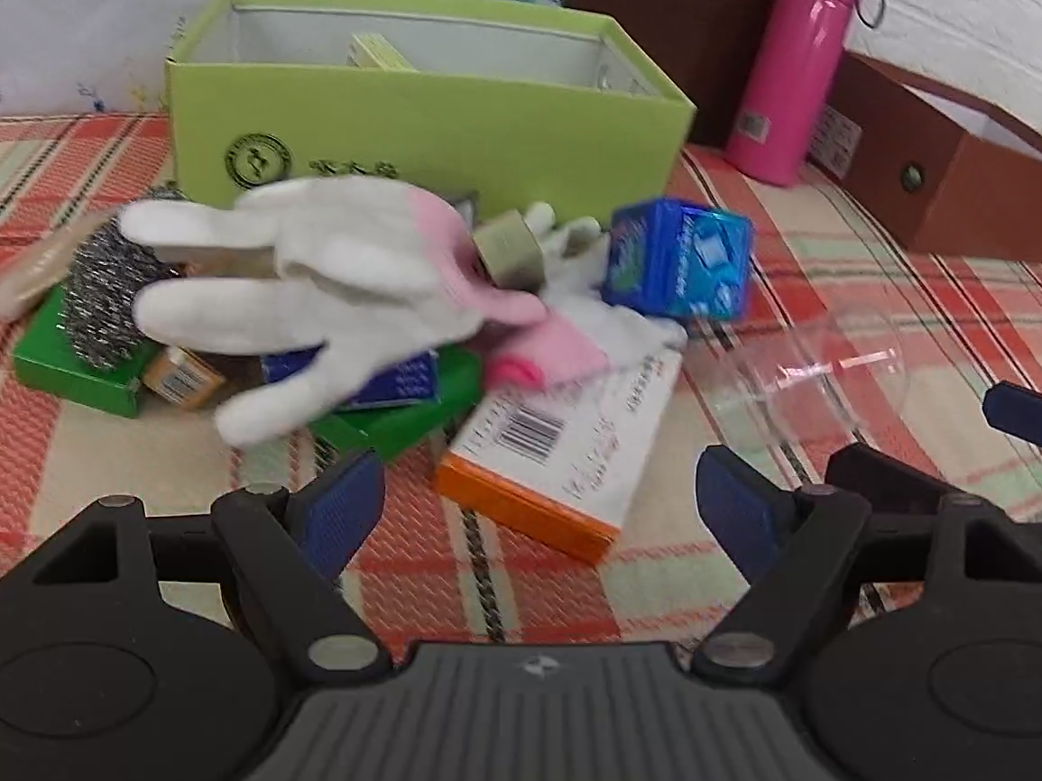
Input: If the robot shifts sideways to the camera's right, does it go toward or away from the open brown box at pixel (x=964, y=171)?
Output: toward
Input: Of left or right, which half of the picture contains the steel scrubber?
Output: left
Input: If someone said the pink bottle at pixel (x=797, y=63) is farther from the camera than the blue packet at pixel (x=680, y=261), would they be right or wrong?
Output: right
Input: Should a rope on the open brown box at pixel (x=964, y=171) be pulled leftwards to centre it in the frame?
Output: yes
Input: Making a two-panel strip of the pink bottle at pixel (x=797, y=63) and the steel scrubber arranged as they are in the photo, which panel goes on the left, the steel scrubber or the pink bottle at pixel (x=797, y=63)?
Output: the steel scrubber
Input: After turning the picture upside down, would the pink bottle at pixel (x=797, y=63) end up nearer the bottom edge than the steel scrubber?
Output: yes
